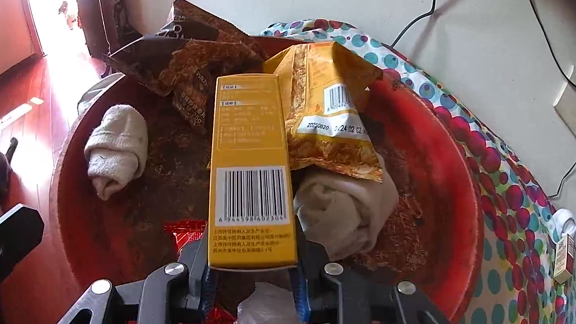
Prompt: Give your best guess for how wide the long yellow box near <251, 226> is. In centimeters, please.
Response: 2.8

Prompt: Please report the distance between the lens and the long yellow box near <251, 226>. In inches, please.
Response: 3.1

